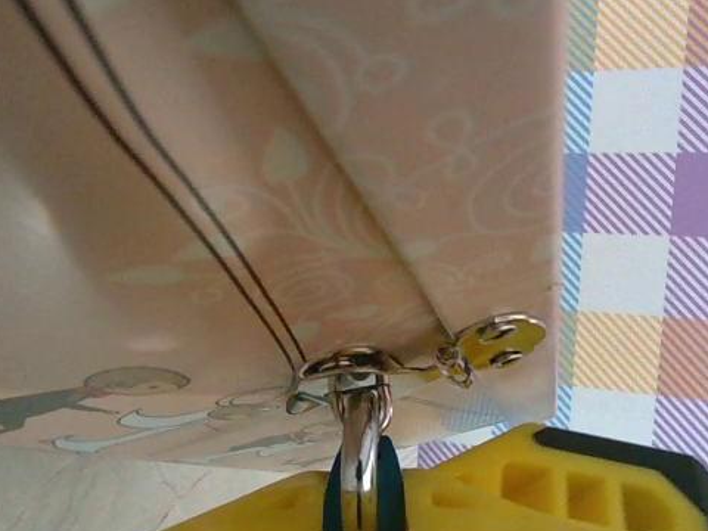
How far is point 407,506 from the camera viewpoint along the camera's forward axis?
7.5 centimetres

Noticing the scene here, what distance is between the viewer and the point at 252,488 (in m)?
0.299

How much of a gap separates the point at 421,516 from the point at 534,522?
14 mm

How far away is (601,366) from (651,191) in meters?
0.202

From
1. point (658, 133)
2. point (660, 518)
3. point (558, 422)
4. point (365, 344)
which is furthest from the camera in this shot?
point (558, 422)

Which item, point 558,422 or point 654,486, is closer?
point 654,486

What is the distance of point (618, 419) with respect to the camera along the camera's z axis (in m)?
0.647

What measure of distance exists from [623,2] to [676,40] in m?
0.070

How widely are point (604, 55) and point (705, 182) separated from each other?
0.571 ft

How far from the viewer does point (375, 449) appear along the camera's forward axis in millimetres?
74

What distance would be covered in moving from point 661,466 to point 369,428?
0.261ft

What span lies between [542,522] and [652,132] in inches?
25.53

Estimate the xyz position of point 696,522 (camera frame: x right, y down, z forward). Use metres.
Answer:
(0.068, 0.051, 0.111)

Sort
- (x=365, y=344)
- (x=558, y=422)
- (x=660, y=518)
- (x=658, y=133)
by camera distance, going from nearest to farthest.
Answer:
(x=365, y=344), (x=660, y=518), (x=658, y=133), (x=558, y=422)

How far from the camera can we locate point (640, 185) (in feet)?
2.053

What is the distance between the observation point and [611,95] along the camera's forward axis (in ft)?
2.070

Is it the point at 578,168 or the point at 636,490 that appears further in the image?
the point at 578,168

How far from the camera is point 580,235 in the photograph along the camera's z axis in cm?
64.9

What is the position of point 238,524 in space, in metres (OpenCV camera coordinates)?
(-0.014, 0.032, 0.071)

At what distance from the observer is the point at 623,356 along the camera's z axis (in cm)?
64.1

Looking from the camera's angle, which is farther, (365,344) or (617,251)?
(617,251)

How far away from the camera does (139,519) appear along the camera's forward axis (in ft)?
0.715

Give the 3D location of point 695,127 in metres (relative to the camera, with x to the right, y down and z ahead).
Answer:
(0.360, -0.145, 0.605)
